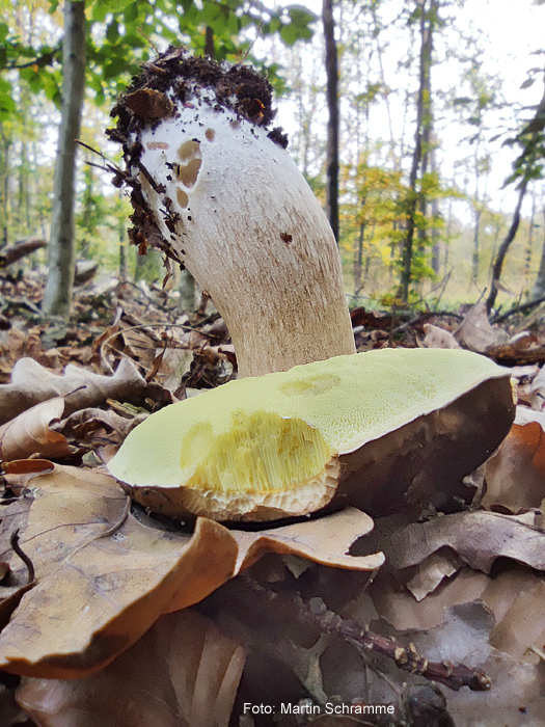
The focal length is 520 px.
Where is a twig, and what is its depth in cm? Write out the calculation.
Pixel: (373, 640)
Opposite edges: (246, 582), (489, 688)
Size in pixels = sqrt((489 - 246)^2 + (688 - 582)^2) = 265 px
True size: about 5.7 cm
Distance = focal length * true size / size in pixels = 520 * 5.7 / 265 = 11.2 cm
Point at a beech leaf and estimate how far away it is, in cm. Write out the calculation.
Pixel: (150, 681)
Opposite edges: (27, 710), (243, 658)
Size in pixels = sqrt((243 - 27)^2 + (710 - 658)^2) = 222 px
True size: about 4.7 cm
Distance = focal length * true size / size in pixels = 520 * 4.7 / 222 = 11.0 cm
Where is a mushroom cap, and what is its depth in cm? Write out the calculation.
Pixel: (320, 436)
Opposite edges: (114, 474), (510, 399)
Size in pixels = sqrt((510 - 114)^2 + (474 - 399)^2) = 403 px
True size: about 10.7 cm
Distance = focal length * true size / size in pixels = 520 * 10.7 / 403 = 13.8 cm
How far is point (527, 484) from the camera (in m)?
0.17
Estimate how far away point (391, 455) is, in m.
0.13
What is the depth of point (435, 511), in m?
0.15
